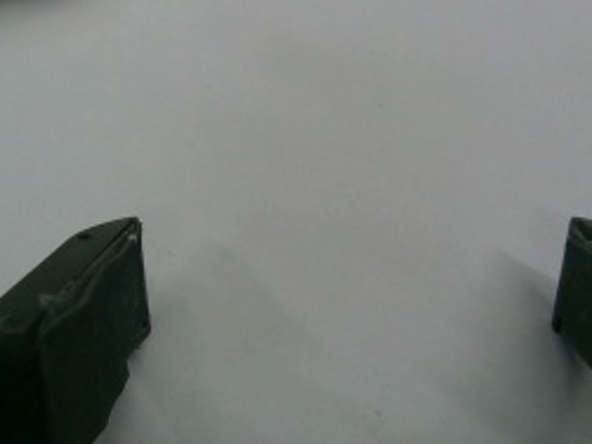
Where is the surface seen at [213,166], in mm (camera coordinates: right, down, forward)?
(-19, -13, 120)

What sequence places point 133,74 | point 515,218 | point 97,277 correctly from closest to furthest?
point 97,277 → point 515,218 → point 133,74

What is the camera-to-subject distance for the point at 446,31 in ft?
0.458

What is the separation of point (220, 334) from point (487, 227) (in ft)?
0.200

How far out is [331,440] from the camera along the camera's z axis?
92mm

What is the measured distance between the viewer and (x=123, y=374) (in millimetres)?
82

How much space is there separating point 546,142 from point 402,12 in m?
0.054

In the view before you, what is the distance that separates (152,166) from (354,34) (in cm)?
6.5

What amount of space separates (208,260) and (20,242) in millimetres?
42

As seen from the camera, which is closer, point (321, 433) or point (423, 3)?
point (321, 433)

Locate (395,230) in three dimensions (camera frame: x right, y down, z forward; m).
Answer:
(0.022, 0.002, 0.111)

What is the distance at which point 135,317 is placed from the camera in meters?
0.085

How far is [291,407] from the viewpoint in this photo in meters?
0.095

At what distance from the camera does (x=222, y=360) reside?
9.9cm

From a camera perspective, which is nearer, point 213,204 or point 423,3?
point 213,204

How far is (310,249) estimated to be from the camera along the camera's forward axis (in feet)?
0.359

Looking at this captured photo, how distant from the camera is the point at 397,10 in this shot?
143 millimetres

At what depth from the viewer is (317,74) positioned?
0.133 meters

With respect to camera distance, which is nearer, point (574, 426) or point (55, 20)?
point (574, 426)

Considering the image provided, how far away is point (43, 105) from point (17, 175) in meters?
0.021

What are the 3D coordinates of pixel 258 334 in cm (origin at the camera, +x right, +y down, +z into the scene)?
(-0.7, 2.2, 10.1)

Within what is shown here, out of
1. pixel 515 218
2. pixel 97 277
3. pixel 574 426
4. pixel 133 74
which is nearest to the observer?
pixel 97 277
